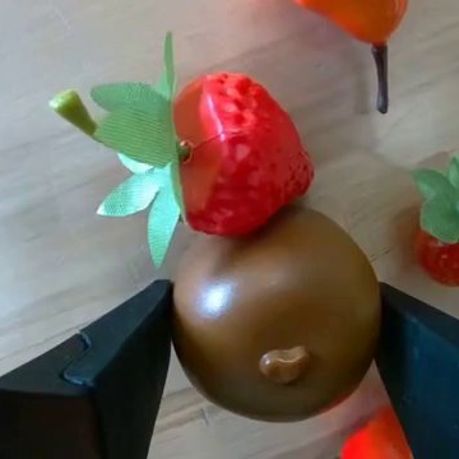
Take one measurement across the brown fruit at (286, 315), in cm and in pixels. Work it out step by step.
Actual size: about 4.6 cm
Endpoints: (176, 351), (379, 286)
Size in pixels = sqrt((379 - 176)^2 + (351 - 286)^2) = 213 px
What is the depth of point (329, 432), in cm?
12.1
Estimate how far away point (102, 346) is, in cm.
7.0
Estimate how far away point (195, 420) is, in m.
0.118
